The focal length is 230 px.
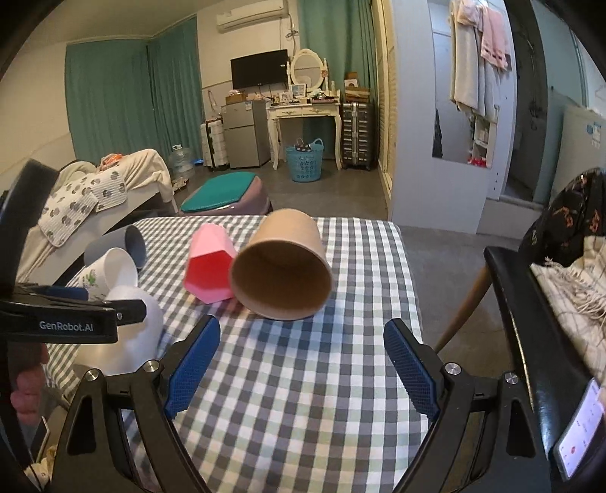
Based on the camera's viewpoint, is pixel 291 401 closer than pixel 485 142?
Yes

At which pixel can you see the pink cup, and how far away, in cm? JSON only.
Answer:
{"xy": [210, 258], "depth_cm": 21.4}

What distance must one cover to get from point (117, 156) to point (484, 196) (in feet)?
8.18

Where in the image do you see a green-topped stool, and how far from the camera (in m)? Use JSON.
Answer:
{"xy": [224, 193], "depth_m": 0.635}

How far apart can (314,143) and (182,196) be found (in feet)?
4.50

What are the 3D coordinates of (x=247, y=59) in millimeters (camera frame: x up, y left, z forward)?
(2310, 659, 1986)

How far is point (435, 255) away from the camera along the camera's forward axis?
1.08m

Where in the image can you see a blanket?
(561,288)

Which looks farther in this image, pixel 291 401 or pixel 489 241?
pixel 489 241

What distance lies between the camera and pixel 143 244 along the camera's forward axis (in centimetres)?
31.9

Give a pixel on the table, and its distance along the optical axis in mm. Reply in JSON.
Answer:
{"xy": [303, 398], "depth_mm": 152}

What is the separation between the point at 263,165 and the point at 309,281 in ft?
8.68

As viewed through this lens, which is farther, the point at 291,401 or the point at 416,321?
the point at 416,321

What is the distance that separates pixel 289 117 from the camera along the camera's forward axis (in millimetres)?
2059

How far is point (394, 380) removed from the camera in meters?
0.16

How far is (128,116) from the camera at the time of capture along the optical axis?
2139 millimetres

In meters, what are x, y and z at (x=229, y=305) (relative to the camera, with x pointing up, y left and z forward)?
(-0.054, 0.078, 0.236)

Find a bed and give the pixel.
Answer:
(95,190)

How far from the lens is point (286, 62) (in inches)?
77.47

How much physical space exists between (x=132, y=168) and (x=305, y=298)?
5.351 feet

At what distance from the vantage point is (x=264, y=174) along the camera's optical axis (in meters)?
2.31

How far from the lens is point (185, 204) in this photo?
1.989 feet
